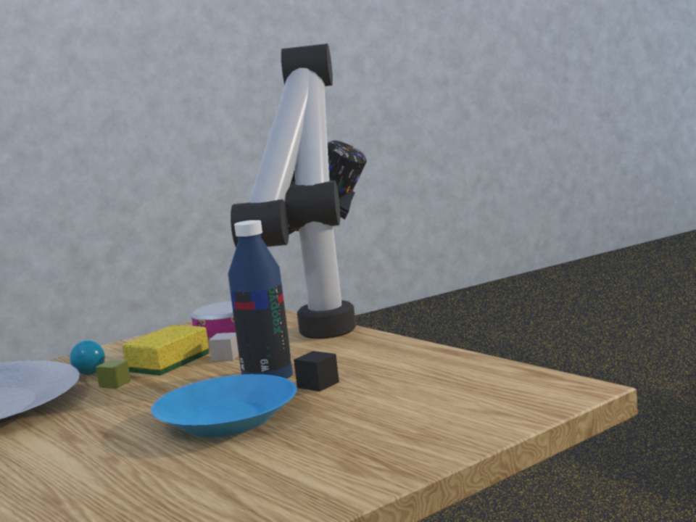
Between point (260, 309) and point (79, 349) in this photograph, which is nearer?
point (260, 309)

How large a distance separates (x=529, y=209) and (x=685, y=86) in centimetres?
124.8

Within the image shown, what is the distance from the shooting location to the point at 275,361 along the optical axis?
111.8 centimetres

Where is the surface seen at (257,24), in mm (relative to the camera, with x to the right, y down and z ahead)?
(-376, -978, 4040)

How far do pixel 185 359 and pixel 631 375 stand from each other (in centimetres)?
233.2

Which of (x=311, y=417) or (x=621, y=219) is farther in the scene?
(x=621, y=219)

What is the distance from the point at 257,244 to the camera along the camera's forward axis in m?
1.107

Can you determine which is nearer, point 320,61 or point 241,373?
point 241,373

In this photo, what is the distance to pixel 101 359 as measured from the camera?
122.8cm

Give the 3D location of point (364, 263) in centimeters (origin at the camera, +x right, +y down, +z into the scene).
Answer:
(7.4, 1.2, 443.4)

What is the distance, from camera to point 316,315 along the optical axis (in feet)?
4.187

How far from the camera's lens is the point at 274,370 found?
3.674 feet

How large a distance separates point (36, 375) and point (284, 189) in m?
0.388

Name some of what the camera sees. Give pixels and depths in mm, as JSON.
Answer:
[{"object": "ball", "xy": [87, 357], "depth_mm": 1217}, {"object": "sponge", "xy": [166, 349], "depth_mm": 1206}]

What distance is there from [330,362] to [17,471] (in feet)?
1.131

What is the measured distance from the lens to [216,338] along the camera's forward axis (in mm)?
1234

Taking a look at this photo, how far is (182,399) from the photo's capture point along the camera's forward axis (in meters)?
1.049

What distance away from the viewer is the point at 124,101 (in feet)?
12.466
